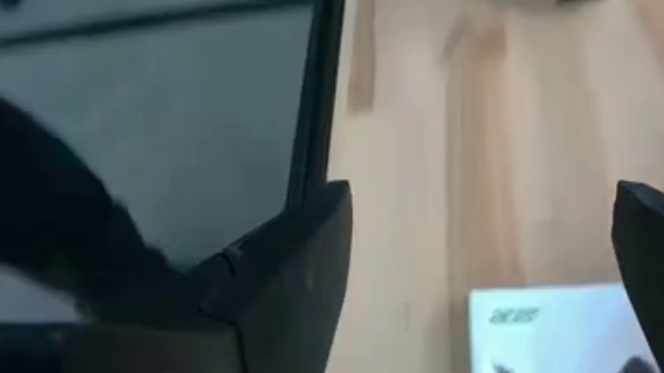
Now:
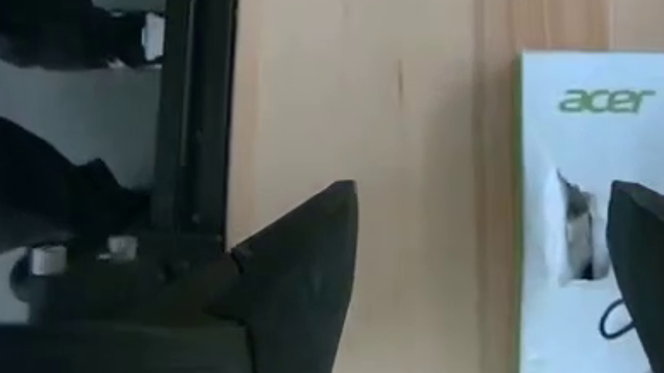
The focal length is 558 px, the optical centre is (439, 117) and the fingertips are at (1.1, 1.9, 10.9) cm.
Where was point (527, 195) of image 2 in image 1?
out of view
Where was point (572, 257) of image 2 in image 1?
out of view
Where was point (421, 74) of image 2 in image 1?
[420, 309]
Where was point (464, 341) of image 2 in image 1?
out of view
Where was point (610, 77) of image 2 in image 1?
[516, 303]
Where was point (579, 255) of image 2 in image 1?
out of view
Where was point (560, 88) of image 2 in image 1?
[490, 309]
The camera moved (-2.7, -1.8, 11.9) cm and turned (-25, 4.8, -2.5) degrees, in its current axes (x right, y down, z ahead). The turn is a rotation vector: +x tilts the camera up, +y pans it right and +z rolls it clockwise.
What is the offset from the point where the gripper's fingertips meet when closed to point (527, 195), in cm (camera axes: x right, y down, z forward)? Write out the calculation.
Same point in image 1: out of view, so can't triangulate
Estimated depth ≈ 12.1 cm
Right of the camera = (x − centre x) × depth ÷ focal length = (527 − 439) × 12.1 ÷ 558 = 1.9 cm
Down from the camera = (y − centre y) × depth ÷ focal length = (195 − 117) × 12.1 ÷ 558 = 1.7 cm
Offset = (right, down, depth) − fingertips = (1.9, 1.7, 12.1) − (1.1, 1.9, 10.9) = (0.8, -0.2, 1.2) cm
Would closing now pinch that exact spot? maybe
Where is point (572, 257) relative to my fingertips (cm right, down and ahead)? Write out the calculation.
Same point in image 1: out of view, so can't triangulate
Estimated depth ≈ 11.9 cm
Right of the camera = (x − centre x) × depth ÷ focal length = (572 − 439) × 11.9 ÷ 558 = 2.8 cm
Down from the camera = (y − centre y) × depth ÷ focal length = (257 − 117) × 11.9 ÷ 558 = 3.0 cm
Offset = (right, down, depth) − fingertips = (2.8, 3.0, 11.9) − (1.1, 1.9, 10.9) = (1.7, 1.1, 1.0) cm
Would closing now pinch that exact spot? maybe
